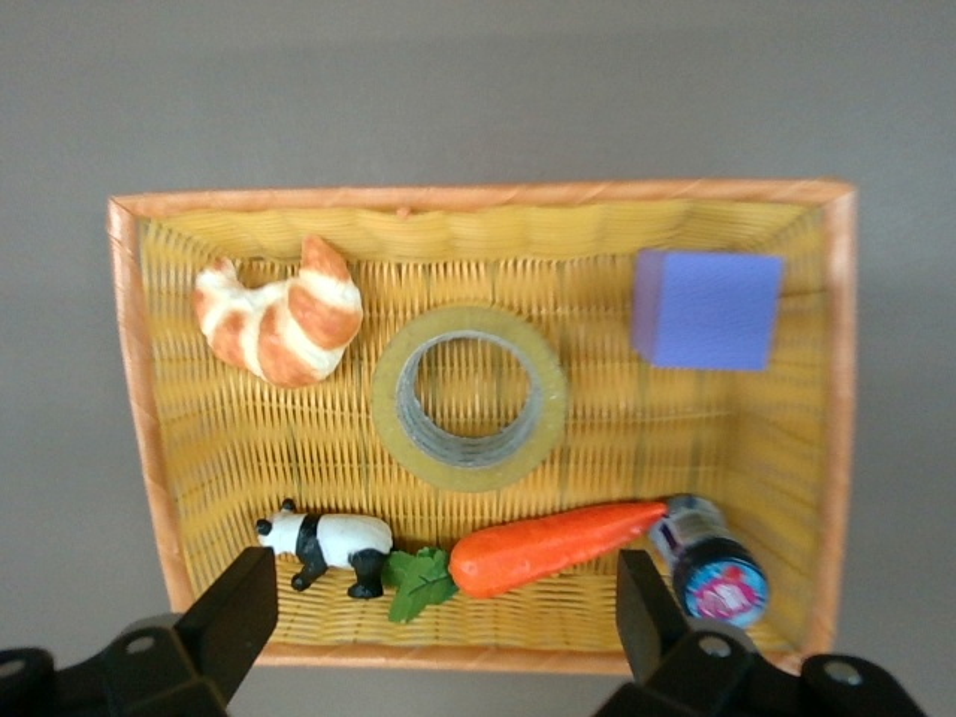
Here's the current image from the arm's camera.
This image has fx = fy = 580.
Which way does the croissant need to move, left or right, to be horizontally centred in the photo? Right.
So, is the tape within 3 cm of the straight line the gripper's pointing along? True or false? True.
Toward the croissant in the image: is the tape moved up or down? Up.
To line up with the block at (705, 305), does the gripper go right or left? Right.
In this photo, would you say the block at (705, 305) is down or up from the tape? Up.
